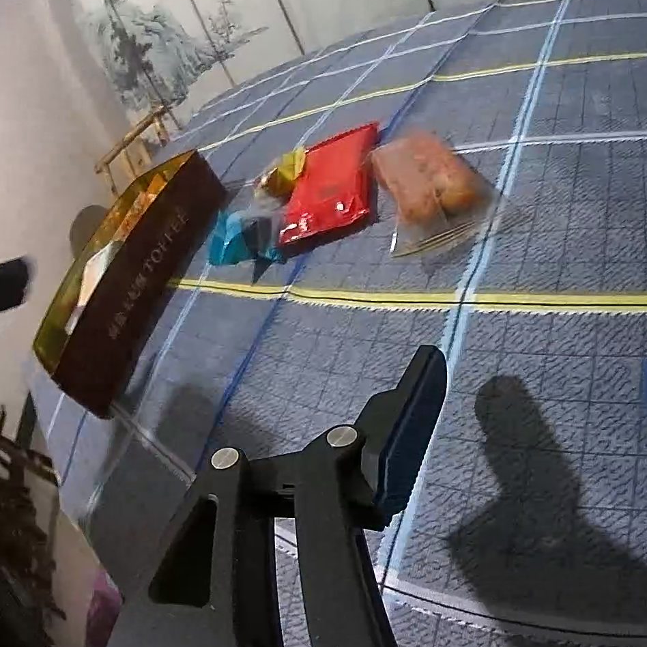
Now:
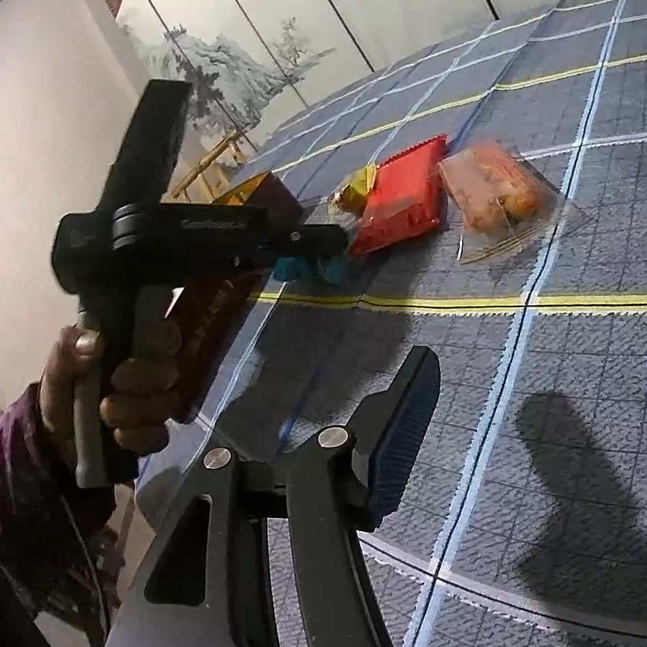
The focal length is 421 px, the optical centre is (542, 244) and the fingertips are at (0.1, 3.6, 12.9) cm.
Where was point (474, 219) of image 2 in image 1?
[409, 211]
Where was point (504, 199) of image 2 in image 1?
[440, 192]
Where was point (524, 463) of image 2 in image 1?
[466, 464]
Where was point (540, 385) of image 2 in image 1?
[478, 384]
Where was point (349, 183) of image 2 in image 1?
[277, 167]
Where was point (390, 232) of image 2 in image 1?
[318, 220]
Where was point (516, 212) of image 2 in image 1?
[452, 206]
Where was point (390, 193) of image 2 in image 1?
[319, 179]
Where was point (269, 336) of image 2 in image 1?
[190, 325]
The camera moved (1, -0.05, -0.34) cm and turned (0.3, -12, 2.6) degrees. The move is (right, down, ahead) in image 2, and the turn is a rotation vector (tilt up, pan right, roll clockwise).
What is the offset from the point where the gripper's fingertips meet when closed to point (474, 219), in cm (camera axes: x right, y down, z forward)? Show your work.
Match in image 1: (409, 211)
Lens distortion: too large to triangulate
Depth by eye ≈ 19.2 cm
Right of the camera = (x - centre x) × depth / focal length = (474 - 542) × 19.2 / 421 = -3.1 cm
Down from the camera = (y - centre y) × depth / focal length = (219 - 244) × 19.2 / 421 = -1.1 cm
Offset = (right, down, depth) - fingertips = (-3.1, -1.1, 19.2) - (0.1, 3.6, 12.9) = (-3.2, -4.7, 6.3) cm
If I closed now, would that point be between the fingertips? no
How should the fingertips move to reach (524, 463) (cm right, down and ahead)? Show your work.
Match in image 1: (466, 464)
Lens distortion: too large to triangulate
Depth by eye ≈ 12.2 cm
Right of the camera ≈ -0.6 cm
Down from the camera ≈ 7.0 cm
Offset = (right, down, depth) - fingertips = (-0.6, 7.0, 12.2) - (0.1, 3.6, 12.9) = (-0.7, 3.4, -0.7) cm
If I closed now, would that point be between the fingertips? no
